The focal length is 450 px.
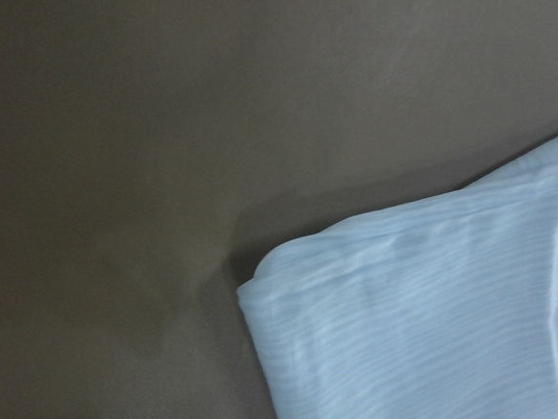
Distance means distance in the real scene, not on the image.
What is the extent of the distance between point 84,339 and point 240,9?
0.139 metres

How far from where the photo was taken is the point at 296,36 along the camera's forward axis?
0.182 m

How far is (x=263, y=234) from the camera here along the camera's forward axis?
19.0 cm

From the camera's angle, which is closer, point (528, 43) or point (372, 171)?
point (372, 171)

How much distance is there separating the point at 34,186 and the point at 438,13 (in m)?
0.185

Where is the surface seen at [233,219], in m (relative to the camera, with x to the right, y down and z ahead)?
(-0.019, 0.004, 0.184)

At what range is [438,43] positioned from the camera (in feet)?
0.683

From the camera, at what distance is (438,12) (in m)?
0.206

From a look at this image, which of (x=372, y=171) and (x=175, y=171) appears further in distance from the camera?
(x=372, y=171)

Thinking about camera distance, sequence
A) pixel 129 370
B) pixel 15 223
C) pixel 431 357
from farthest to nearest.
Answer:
pixel 431 357 → pixel 129 370 → pixel 15 223

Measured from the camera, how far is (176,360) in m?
0.183

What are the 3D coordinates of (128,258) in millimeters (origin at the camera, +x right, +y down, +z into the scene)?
(-58, 19, 170)

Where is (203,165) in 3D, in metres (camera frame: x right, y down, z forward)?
(-0.030, -0.017, 0.176)

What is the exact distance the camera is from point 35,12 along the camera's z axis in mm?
148

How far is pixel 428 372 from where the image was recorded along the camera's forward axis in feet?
0.747

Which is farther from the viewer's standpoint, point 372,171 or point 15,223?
point 372,171

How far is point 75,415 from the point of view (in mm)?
170

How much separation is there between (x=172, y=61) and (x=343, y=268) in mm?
107

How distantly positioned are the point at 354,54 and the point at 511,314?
163 mm

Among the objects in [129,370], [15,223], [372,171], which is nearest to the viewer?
[15,223]

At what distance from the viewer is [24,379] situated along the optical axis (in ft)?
0.530

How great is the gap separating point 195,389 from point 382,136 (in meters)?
0.138

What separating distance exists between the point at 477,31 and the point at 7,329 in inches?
9.37
